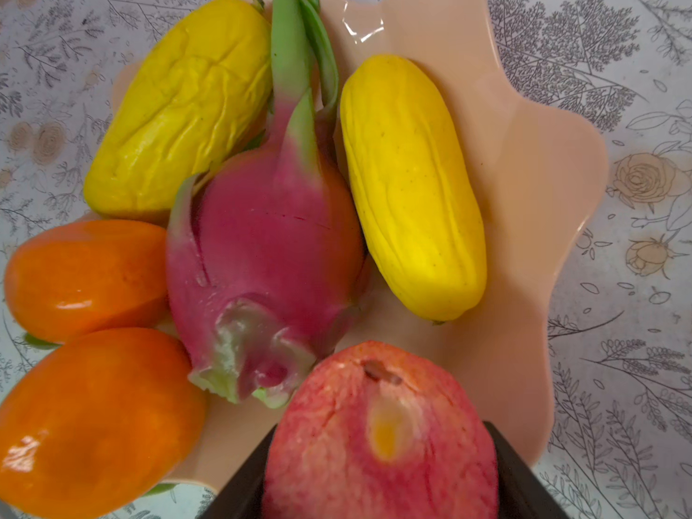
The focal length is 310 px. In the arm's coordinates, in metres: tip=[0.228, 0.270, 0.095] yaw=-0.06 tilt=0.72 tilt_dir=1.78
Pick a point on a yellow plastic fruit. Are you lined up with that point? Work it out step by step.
Yellow plastic fruit: at (415, 199)
Where the gripper would land if it went straight down: (380, 440)
Error right in the image: about 0.011 m
Error up in the image: about 0.076 m
Image right, in the arm's axes = (cos(yaw), sin(yaw)) = (cos(-0.06), sin(-0.06)) = (0.998, -0.060)
Image up, in the arm's axes = (-sin(yaw), cos(yaw)) = (0.060, 0.998)
Move = error right * image right + error up * image up = 0.011 * (0.998, -0.060) + 0.076 * (0.060, 0.998) = (0.016, 0.075) m
New position = tip + move = (0.228, 0.270) + (0.016, 0.075) = (0.244, 0.345) m
Distance to move = sqrt(0.016^2 + 0.075^2) = 0.077 m
Lined up (within 0.02 m)? 0.077 >= 0.02, so no
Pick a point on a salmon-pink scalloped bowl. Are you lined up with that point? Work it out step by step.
Salmon-pink scalloped bowl: at (533, 150)
Where the gripper would land if it went straight down: (380, 440)
Error right in the image: about 0.058 m
Error up in the image: about 0.098 m
Image right, in the arm's axes = (cos(yaw), sin(yaw)) = (cos(-0.06), sin(-0.06)) = (0.998, -0.060)
Image up, in the arm's axes = (-sin(yaw), cos(yaw)) = (0.060, 0.998)
Move = error right * image right + error up * image up = 0.058 * (0.998, -0.060) + 0.098 * (0.060, 0.998) = (0.064, 0.094) m
New position = tip + move = (0.228, 0.270) + (0.064, 0.094) = (0.292, 0.364) m
Distance to move = sqrt(0.064^2 + 0.094^2) = 0.114 m
Lined up (within 0.02 m)? 0.114 >= 0.02, so no
